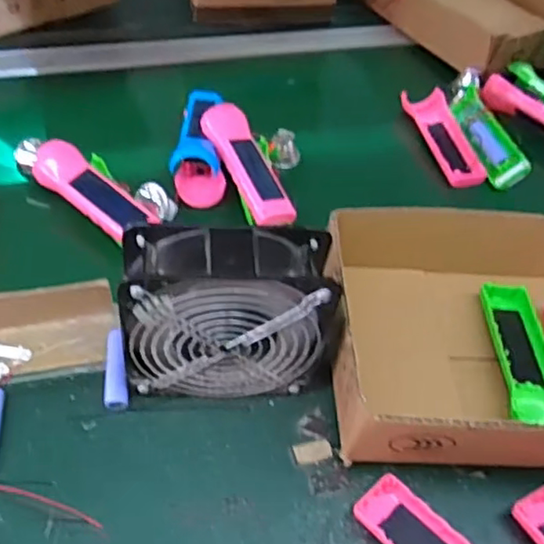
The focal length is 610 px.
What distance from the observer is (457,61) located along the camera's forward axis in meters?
0.912

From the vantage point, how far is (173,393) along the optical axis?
0.496 m

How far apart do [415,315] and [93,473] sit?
1.056 ft

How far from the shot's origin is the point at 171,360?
45.0 cm

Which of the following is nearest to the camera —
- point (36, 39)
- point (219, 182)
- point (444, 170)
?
point (219, 182)

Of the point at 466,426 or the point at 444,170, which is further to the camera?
the point at 444,170

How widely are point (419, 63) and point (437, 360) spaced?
22.62 inches

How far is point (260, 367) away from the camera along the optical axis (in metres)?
0.468

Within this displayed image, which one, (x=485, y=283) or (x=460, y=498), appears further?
(x=485, y=283)

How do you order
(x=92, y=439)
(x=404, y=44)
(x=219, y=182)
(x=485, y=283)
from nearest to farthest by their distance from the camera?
(x=92, y=439)
(x=485, y=283)
(x=219, y=182)
(x=404, y=44)

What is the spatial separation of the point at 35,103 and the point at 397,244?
609 millimetres

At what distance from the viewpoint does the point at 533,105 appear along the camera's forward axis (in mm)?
795

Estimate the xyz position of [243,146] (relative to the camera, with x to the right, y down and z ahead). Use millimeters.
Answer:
(-32, -134, 666)

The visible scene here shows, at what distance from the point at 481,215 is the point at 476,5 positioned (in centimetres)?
62.9

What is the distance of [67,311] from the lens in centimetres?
52.6

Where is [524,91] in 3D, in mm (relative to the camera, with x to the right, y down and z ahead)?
(324, -232, 834)

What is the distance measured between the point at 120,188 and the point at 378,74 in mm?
543

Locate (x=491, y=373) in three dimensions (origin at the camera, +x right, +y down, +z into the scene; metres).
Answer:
(0.187, 0.088, 0.536)

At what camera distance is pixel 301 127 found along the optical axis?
1060mm

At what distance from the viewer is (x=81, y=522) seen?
1.396 feet

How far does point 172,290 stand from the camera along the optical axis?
0.397 metres

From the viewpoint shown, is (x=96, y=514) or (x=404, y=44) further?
(x=404, y=44)

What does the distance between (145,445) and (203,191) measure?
0.295 meters
